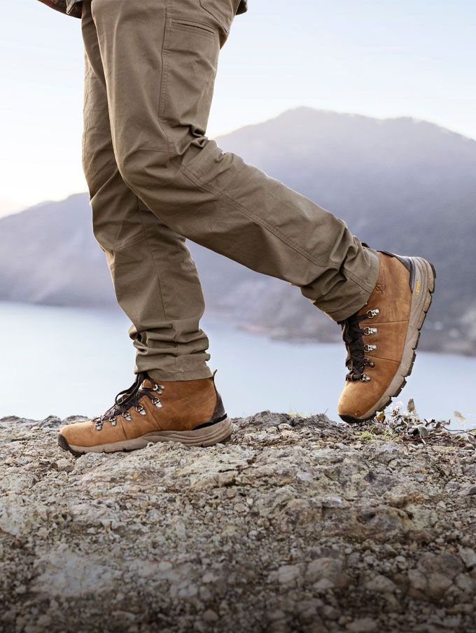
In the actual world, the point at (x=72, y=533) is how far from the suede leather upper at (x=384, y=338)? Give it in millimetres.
638 mm.
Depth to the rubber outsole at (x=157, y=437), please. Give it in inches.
67.1 in.
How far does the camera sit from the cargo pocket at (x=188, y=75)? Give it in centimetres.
151.8 cm.
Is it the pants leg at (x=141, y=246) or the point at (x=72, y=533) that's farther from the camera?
The pants leg at (x=141, y=246).
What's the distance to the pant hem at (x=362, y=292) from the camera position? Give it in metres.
1.608 m.
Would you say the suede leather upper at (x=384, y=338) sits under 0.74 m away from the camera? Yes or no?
No.
